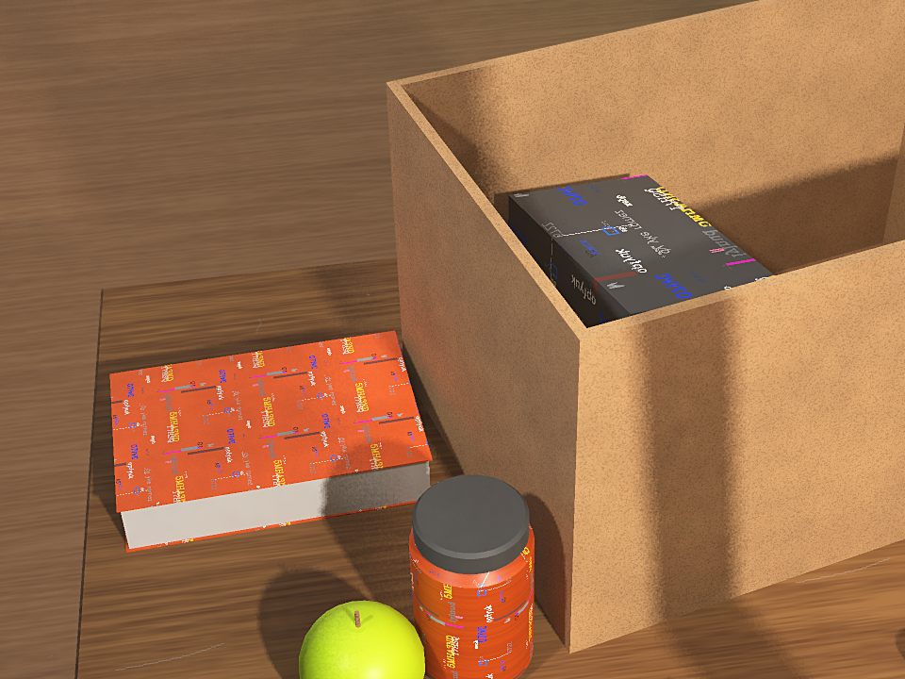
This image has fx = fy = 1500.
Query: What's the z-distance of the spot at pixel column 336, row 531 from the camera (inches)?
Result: The camera is 35.3 inches from the spot at pixel column 336, row 531.
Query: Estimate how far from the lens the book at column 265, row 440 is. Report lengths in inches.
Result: 35.8 inches.
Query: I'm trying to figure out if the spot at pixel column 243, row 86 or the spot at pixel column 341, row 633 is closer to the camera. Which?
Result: The spot at pixel column 341, row 633 is nearer.
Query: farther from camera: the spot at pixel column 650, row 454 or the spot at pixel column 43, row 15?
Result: My answer is the spot at pixel column 43, row 15.
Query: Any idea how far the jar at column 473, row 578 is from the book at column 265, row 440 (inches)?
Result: That's roughly 8.5 inches.
